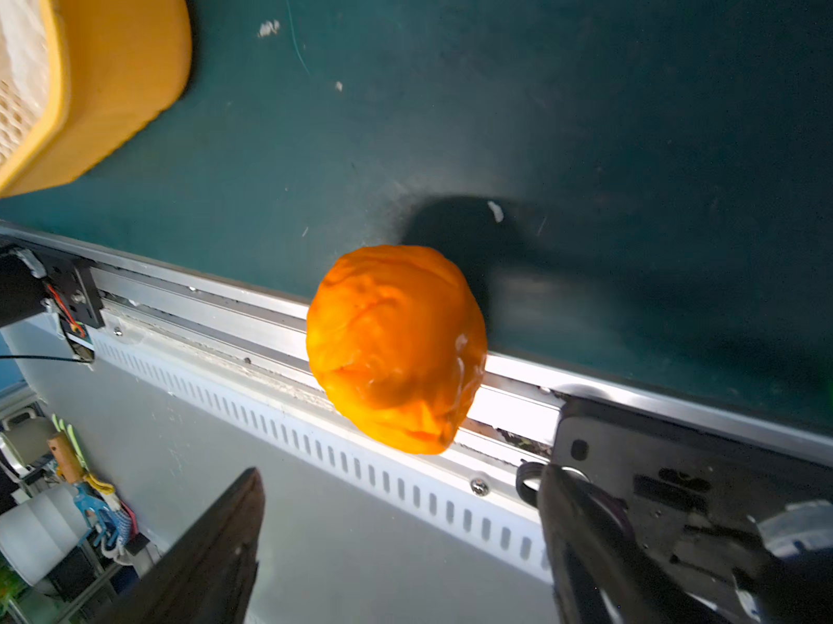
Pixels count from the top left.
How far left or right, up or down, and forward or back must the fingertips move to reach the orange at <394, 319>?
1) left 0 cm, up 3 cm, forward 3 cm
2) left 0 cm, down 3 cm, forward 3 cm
1

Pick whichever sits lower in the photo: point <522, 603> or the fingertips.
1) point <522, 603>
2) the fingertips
1

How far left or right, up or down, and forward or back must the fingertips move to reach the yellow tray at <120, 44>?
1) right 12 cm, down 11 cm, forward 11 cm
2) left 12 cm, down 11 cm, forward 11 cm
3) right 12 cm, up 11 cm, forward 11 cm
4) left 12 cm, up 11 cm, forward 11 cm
4

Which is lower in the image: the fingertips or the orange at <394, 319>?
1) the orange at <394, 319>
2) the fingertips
2

